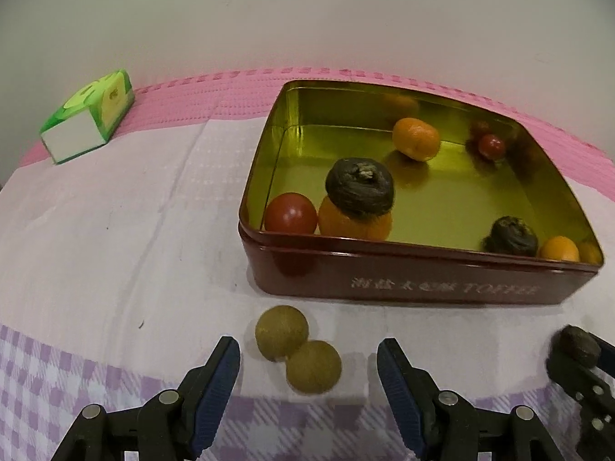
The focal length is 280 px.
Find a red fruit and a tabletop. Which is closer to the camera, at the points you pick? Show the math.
Red fruit: pixel (291, 214), depth ~ 14.8 cm
Tabletop: pixel (115, 243), depth ~ 17.1 cm
Compare the depths: 14.8 < 17.1
Answer: red fruit
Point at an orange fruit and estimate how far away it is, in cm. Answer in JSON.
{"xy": [354, 225], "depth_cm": 13.9}
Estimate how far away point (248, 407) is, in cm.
12.1
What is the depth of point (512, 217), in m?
0.156
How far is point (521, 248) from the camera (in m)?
0.145
